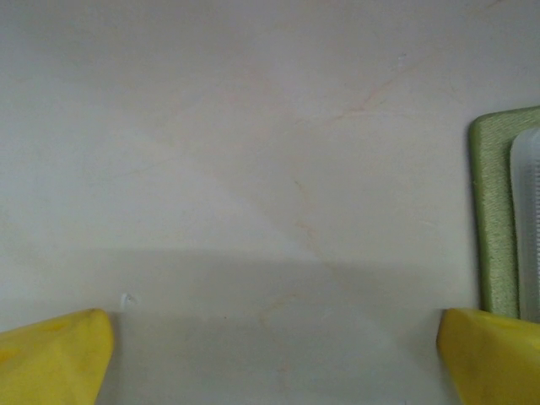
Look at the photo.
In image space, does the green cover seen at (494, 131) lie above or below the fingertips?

above

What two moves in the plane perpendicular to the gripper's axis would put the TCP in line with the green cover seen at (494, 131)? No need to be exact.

6 centimetres to the right; 5 centimetres up

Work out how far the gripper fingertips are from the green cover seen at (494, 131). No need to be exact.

approximately 8 centimetres

